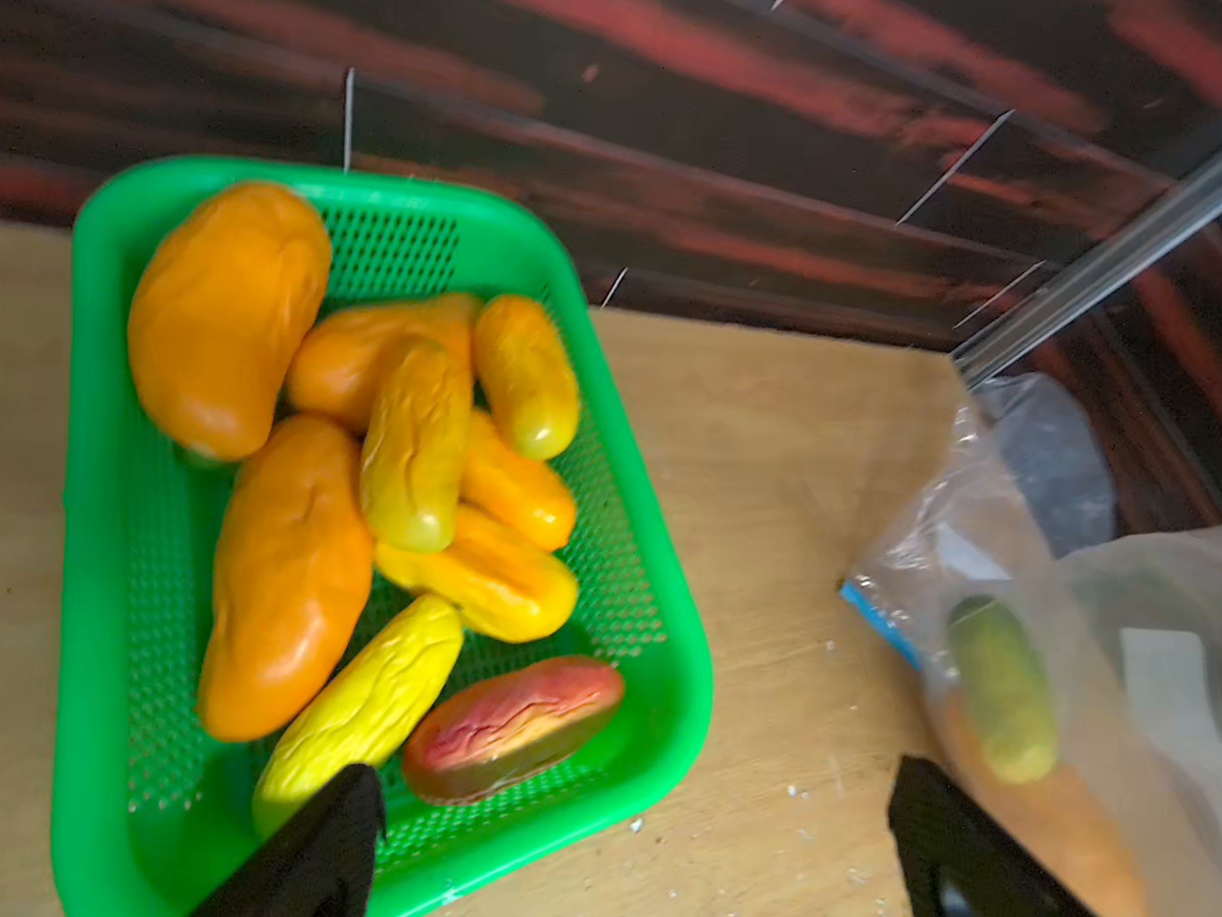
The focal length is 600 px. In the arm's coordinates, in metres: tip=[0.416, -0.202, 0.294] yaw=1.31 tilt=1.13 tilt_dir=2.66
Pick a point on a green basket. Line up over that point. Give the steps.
Green basket: at (106, 557)
Going straight down, the gripper lands at: (424, 857)
Offset right in the image ≈ -0.140 m
Offset up in the image ≈ 0.091 m
Image right, in the arm's axes = (cos(yaw), sin(yaw)) = (cos(1.31), sin(1.31)) = (0.258, 0.966)
Image up, in the arm's axes = (-sin(yaw), cos(yaw)) = (-0.966, 0.258)
Move = offset right × image right + offset up × image up = -0.140 × (0.258, 0.966) + 0.091 × (-0.966, 0.258) = (-0.124, -0.112) m
New position = tip + move = (0.416, -0.202) + (-0.124, -0.112) = (0.292, -0.314) m
Distance to move = √((-0.124)² + (-0.112)²) = 0.167 m
Lined up already (within 0.02 m)? 0.167 ≥ 0.02, so no
